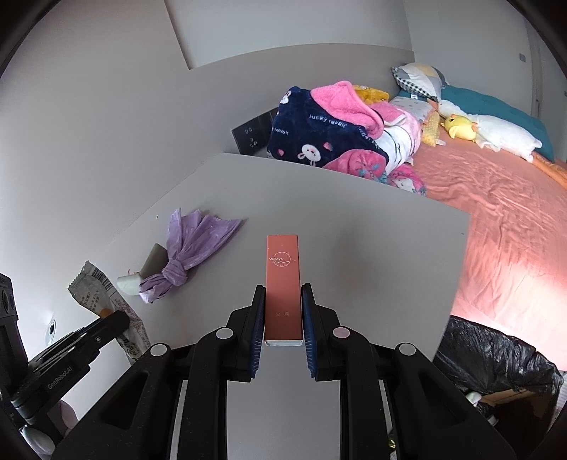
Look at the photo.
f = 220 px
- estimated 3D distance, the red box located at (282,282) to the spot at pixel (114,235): 0.40 m
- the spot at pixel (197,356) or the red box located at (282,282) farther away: The red box located at (282,282)
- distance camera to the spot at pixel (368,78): 0.84 m
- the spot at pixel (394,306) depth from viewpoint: 0.15 m
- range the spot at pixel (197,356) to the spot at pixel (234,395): 0.11 m
